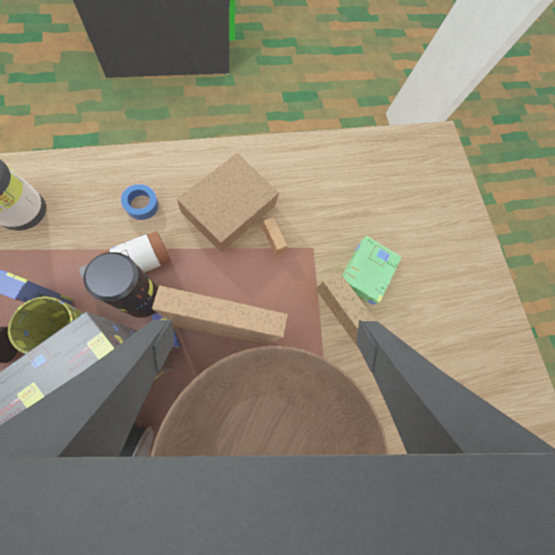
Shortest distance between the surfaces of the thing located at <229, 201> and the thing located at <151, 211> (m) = 0.034
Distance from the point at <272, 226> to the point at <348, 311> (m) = 0.168
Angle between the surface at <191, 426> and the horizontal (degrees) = 50
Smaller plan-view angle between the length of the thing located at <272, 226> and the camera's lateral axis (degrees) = 64
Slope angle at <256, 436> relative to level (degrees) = 0
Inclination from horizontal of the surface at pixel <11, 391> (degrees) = 0
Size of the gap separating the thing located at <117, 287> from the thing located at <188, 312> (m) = 0.031
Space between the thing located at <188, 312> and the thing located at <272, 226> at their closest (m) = 0.116
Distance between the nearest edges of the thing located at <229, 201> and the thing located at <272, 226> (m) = 0.012
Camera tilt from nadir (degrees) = 17
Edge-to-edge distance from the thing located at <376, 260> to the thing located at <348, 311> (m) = 0.005
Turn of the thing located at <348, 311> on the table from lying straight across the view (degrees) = 55
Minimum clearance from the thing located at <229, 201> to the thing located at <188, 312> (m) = 0.099
